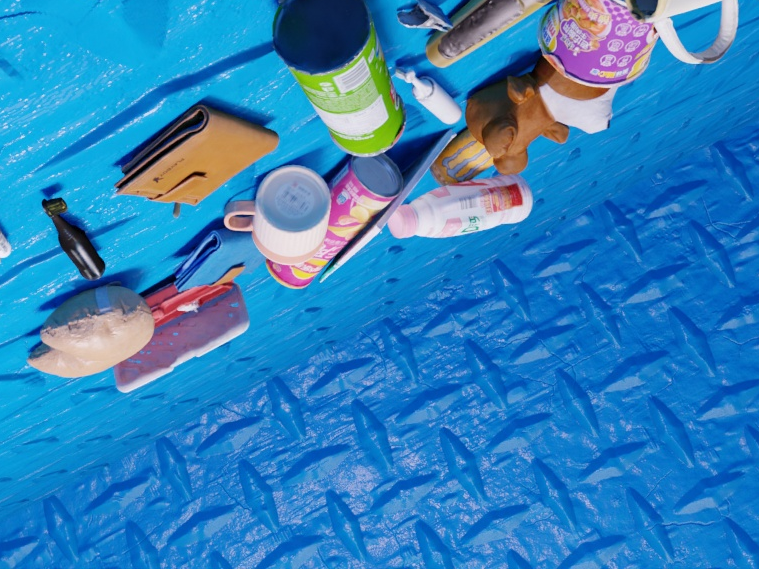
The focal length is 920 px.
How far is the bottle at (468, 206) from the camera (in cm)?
118.2
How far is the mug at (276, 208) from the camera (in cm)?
99.3
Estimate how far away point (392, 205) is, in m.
1.14
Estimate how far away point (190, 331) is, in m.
1.13
